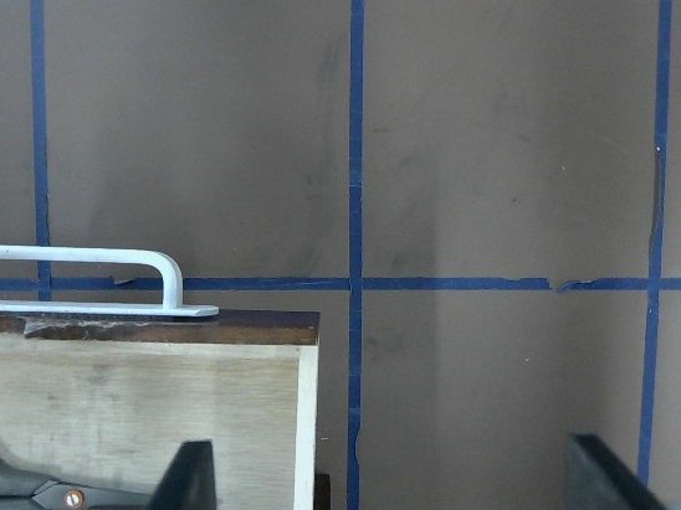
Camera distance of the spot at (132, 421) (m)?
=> 0.347 m, roughly.
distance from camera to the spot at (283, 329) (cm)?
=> That's 27.9 cm.
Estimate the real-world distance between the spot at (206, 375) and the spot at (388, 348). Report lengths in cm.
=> Close to 16.7 cm.
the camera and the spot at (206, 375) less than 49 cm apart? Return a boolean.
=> True
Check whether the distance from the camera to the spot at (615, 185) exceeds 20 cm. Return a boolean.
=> True
